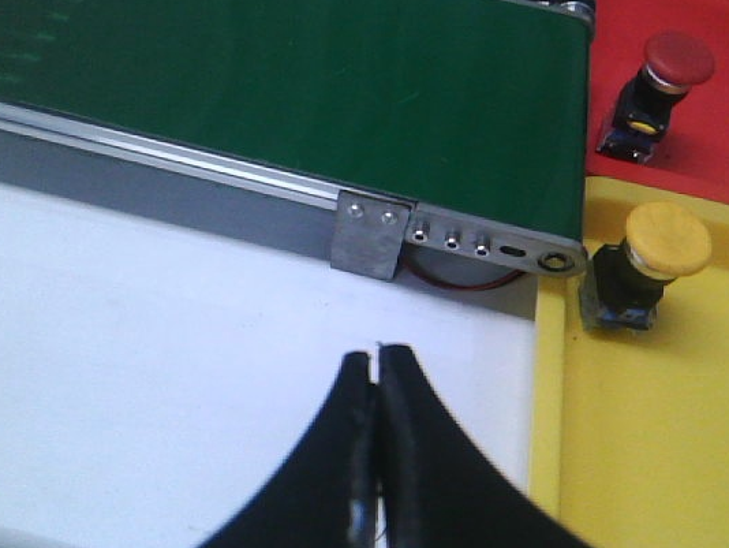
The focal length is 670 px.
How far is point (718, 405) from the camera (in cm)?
33.5
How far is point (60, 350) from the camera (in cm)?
31.4
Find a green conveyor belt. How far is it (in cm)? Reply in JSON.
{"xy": [303, 63], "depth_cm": 33.6}
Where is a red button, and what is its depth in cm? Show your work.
Pixel: (680, 59)
Edges: (646, 58), (714, 58)
Apparent size = 714 - 646 = 68 px
Physical size ≈ 3.7 cm
Distance = focal length · physical size / apparent size = 670 · 3.7 / 68 = 36.5 cm
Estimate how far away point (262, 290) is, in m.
0.345
